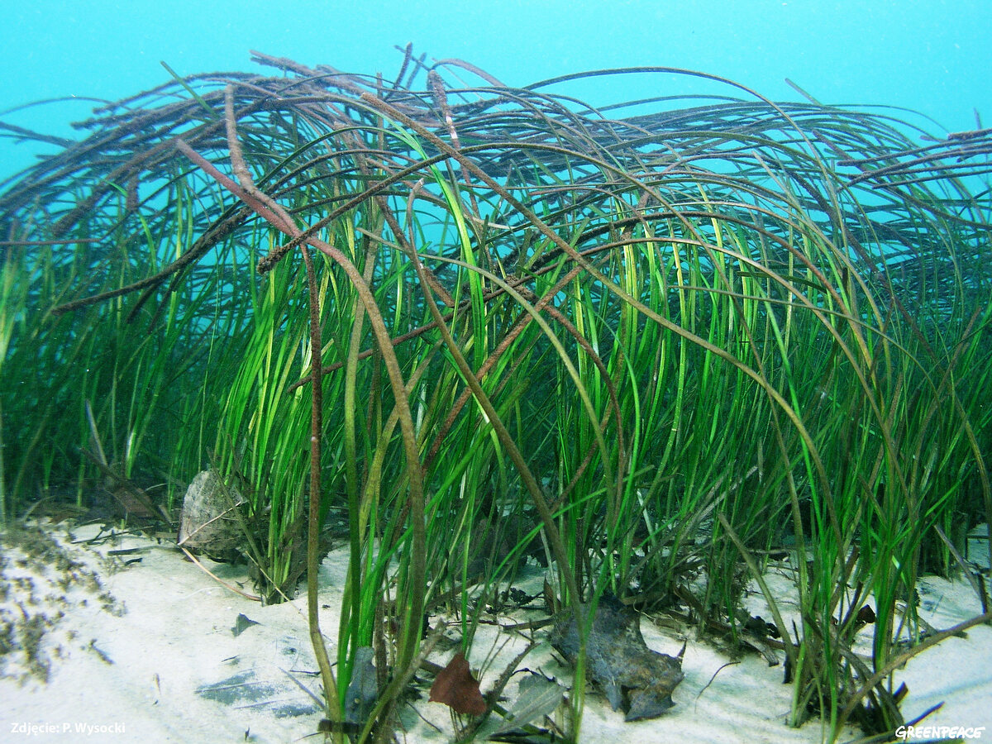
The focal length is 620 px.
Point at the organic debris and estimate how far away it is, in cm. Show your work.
Location: (621, 660)
Opposite edges: (569, 610), (670, 706)
Apparent span = sqrt((670 - 569)^2 + (706 - 610)^2) = 139 px
True span: about 9.9 cm
Depth = focal length * true span / apparent span = 620 * 9.9 / 139 = 44.2 cm
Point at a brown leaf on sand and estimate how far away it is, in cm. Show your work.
Location: (458, 688)
Opposite edges: (445, 666), (474, 714)
Apparent span = sqrt((474 - 445)^2 + (714 - 666)^2) = 56 px
True span: about 3.4 cm
Depth = focal length * true span / apparent span = 620 * 3.4 / 56 = 37.6 cm
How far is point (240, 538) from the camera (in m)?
0.560
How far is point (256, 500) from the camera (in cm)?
56.0
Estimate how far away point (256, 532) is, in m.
0.562
